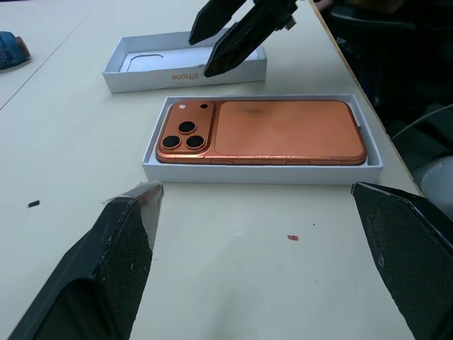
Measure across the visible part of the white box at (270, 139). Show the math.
Physical span ≈ 18.0 cm
Endpoints: (150, 139), (374, 139)
Span in pixels = 374 − 150 = 224 px
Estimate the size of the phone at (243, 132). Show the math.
Physical span ≈ 16.1 cm
Endpoints: (161, 132), (359, 132)
Span in pixels = 359 − 161 = 198 px
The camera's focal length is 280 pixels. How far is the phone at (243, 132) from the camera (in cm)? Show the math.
Depth = focal length × physical span / span in pixels = 280 × 16.1 / 198 = 22.8 cm
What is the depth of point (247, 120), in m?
0.238
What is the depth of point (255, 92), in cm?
29.3
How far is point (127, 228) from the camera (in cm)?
6.9
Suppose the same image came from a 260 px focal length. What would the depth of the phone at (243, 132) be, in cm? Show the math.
Depth = focal length × physical span / span in pixels = 260 × 16.1 / 198 = 21.1 cm
